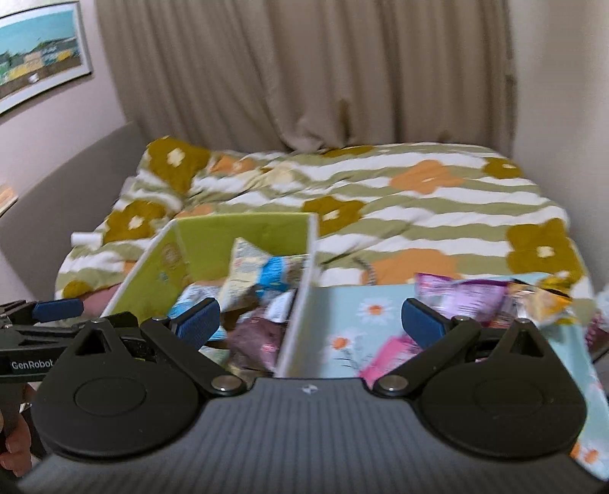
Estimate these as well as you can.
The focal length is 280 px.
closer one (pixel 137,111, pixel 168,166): Pixel 168,166.
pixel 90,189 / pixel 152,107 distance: 24.4 inches.
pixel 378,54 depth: 42.6 inches.
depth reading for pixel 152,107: 52.4 inches.
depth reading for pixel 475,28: 34.6 inches.
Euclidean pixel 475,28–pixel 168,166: 61.7 inches.
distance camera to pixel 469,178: 36.6 inches.
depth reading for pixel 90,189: 40.3 inches.
